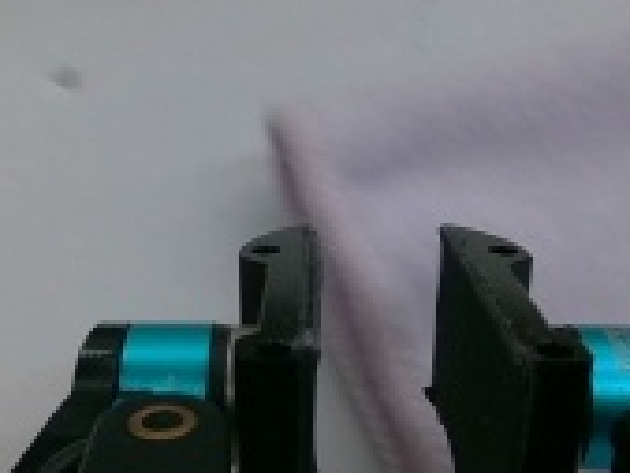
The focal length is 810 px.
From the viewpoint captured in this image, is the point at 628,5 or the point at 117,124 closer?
the point at 117,124

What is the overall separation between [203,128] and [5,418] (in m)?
0.069

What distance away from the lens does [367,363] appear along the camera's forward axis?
0.124 metres

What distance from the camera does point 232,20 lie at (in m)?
0.185

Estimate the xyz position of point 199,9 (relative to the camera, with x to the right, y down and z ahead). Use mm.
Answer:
(-27, -53, 188)

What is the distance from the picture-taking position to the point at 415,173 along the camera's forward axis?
6.12 inches

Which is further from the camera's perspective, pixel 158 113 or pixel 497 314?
pixel 158 113

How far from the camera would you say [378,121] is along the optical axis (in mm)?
164

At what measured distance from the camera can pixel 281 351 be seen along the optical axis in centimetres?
7.4

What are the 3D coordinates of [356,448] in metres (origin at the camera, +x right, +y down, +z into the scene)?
(0.006, 0.032, 0.121)

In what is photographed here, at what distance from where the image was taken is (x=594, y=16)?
7.28 inches

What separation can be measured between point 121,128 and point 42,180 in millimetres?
19

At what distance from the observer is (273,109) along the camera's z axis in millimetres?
166

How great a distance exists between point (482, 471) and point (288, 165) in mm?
86

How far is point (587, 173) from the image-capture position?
155 mm

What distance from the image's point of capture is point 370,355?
12.3cm

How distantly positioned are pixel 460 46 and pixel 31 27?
0.097 m

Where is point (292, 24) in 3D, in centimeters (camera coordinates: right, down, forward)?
(-0.5, -4.8, 18.4)

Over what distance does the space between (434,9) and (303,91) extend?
0.041m

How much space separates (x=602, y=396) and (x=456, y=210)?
0.250ft

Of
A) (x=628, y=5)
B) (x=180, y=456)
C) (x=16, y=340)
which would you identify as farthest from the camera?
(x=628, y=5)

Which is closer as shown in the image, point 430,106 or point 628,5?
point 430,106

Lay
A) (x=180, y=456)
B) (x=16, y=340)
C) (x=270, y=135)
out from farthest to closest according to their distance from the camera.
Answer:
(x=270, y=135), (x=16, y=340), (x=180, y=456)
